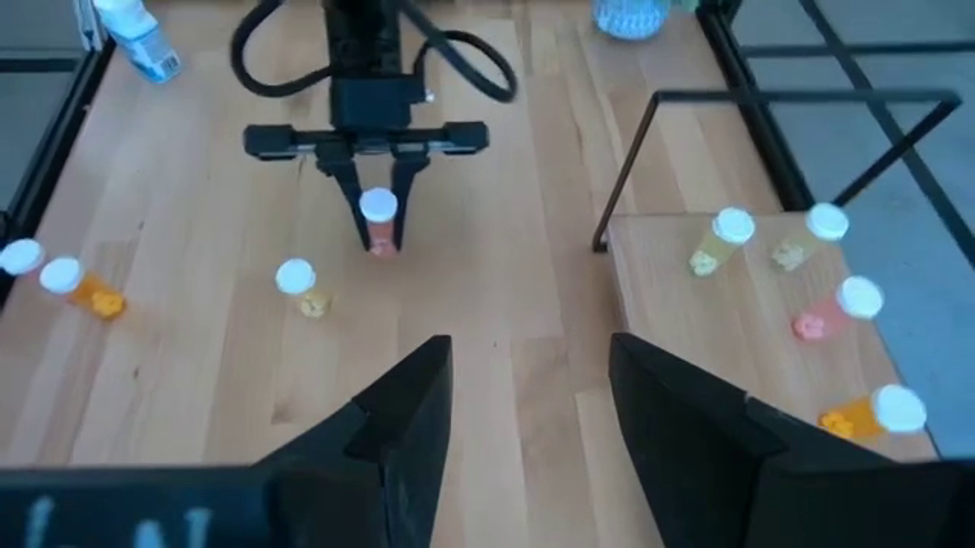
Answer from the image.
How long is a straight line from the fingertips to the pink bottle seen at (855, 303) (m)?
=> about 0.315 m
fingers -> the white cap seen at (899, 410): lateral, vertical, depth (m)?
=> right: 0.231 m, down: 0.120 m, forward: 0.144 m
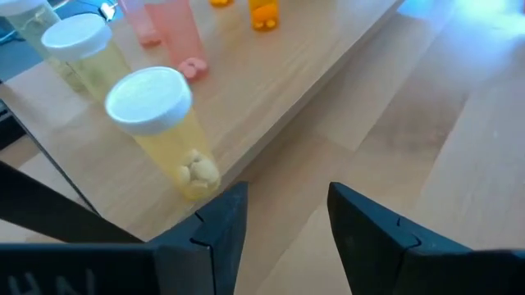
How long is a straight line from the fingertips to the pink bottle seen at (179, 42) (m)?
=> about 0.125 m
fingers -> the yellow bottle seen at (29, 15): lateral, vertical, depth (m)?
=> left: 0.145 m, up: 0.076 m, forward: 0.071 m
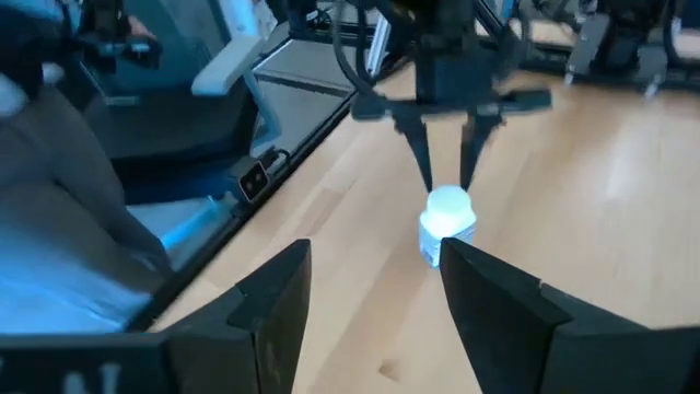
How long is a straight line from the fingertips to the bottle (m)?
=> about 0.235 m
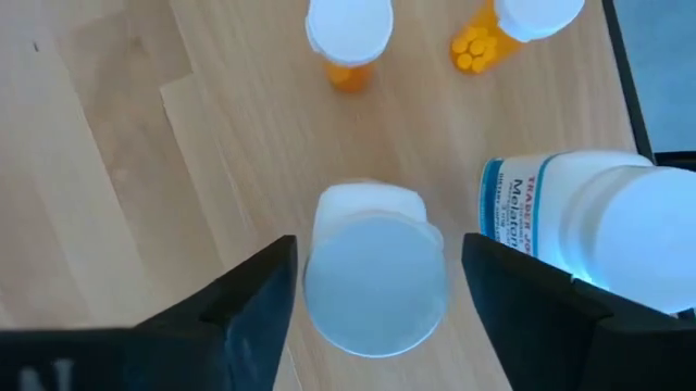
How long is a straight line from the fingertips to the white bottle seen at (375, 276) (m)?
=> about 0.027 m
